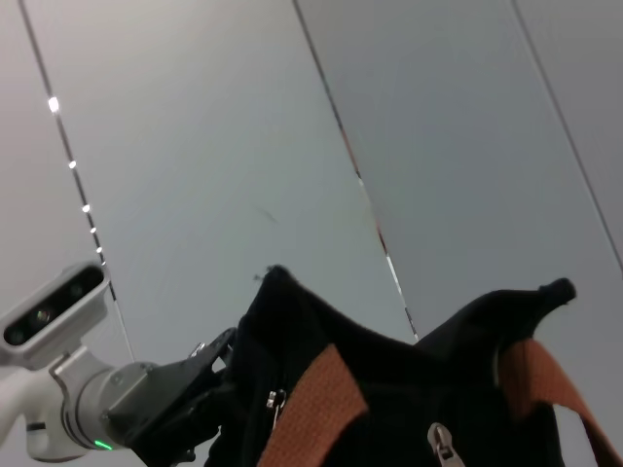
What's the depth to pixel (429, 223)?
85.7 centimetres
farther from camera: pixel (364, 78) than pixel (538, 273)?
yes
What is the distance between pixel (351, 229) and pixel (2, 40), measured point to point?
55.7 centimetres
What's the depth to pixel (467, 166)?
77.7 centimetres
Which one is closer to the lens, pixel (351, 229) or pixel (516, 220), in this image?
pixel (516, 220)
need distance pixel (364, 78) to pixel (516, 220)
31.5 centimetres
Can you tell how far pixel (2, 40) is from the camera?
80.3 centimetres
